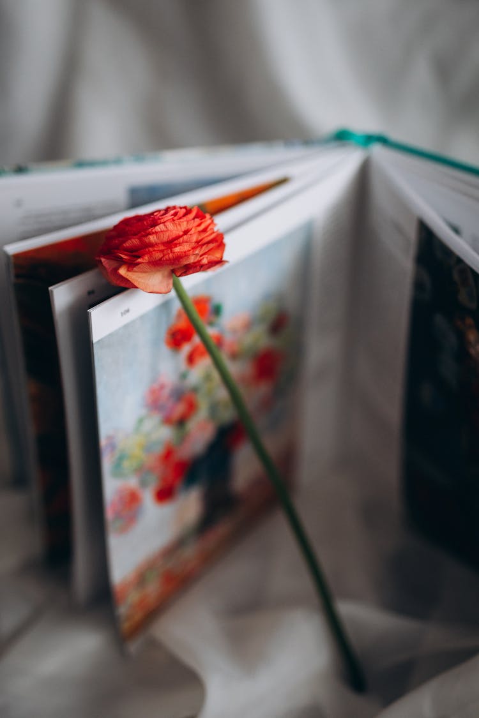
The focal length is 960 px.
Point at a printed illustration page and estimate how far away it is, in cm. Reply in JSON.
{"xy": [190, 406], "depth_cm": 47.2}
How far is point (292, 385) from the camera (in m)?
0.537
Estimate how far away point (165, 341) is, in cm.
43.6
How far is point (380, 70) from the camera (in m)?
0.562
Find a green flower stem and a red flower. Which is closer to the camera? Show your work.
Green flower stem: at (279, 489), depth: about 43.8 cm
Red flower: at (161, 248), depth: about 38.1 cm
Depths: 38.1 < 43.8
Closer: red flower
